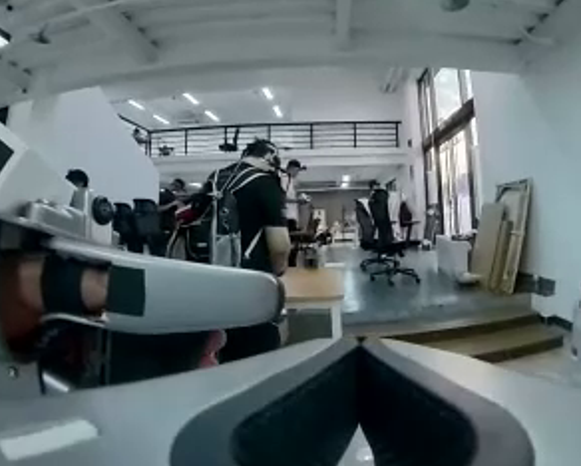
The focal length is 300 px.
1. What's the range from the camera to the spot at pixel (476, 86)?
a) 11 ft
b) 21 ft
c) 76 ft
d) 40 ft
a) 11 ft
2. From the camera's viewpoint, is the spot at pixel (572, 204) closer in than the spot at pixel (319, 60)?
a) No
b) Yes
b) Yes
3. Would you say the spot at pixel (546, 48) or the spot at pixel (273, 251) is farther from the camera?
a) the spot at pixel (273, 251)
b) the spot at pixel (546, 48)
b) the spot at pixel (546, 48)
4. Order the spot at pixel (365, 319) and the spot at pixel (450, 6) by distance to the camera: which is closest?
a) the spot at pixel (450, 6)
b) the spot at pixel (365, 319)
a) the spot at pixel (450, 6)
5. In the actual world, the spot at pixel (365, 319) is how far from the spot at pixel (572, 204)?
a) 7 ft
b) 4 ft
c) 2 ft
a) 7 ft
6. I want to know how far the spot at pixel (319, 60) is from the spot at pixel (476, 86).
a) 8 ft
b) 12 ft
a) 8 ft
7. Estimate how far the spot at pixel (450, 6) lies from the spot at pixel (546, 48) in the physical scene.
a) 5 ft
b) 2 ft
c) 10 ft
a) 5 ft
